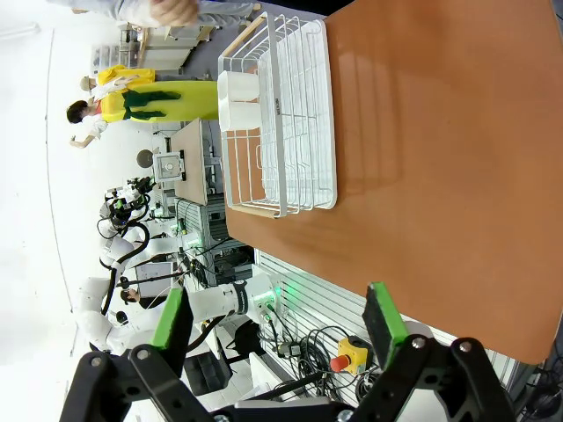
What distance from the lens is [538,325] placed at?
1.006 ft

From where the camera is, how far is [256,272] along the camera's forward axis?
1.296 metres

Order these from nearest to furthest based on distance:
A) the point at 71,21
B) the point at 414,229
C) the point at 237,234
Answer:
the point at 414,229 < the point at 237,234 < the point at 71,21

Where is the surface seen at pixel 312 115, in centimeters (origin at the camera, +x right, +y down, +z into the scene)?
(6.9, -23.0, 69.5)

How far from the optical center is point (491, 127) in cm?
34.8

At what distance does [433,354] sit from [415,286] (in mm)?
443

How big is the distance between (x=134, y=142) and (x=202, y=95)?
5.594ft

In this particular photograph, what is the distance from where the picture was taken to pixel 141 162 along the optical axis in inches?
126.67

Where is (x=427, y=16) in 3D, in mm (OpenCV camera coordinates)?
(226, -312, 388)

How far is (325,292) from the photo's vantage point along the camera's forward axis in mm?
914

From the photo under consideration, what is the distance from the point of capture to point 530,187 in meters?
0.311

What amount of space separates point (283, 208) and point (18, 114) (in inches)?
164.60

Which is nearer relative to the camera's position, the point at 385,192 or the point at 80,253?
the point at 385,192

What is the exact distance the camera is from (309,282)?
98.2cm

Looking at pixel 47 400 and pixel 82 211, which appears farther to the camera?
pixel 82 211

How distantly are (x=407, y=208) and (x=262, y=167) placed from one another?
521 millimetres

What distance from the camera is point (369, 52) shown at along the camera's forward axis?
1.681 feet

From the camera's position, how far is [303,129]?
0.734 m

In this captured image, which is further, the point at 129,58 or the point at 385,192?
the point at 129,58

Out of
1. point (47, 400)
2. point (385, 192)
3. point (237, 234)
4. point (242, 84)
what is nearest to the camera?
point (385, 192)

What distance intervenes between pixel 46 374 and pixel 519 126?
4.218 m

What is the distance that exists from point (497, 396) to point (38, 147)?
14.354 ft

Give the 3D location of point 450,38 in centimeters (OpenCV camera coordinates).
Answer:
(24.6, -26.1, 36.7)
